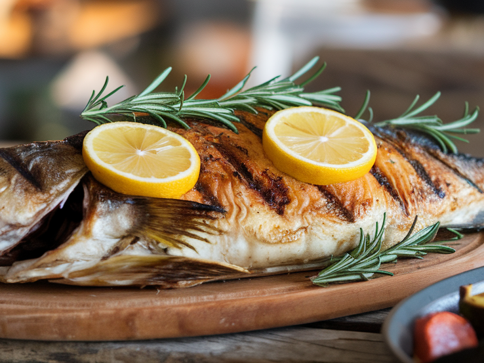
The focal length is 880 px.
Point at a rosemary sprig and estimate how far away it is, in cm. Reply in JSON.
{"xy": [211, 108], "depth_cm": 51.4}
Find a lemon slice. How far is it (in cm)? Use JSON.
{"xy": [141, 160], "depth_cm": 45.5}
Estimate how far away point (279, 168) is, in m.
0.49
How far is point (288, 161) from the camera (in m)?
0.48
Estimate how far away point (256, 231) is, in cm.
46.5
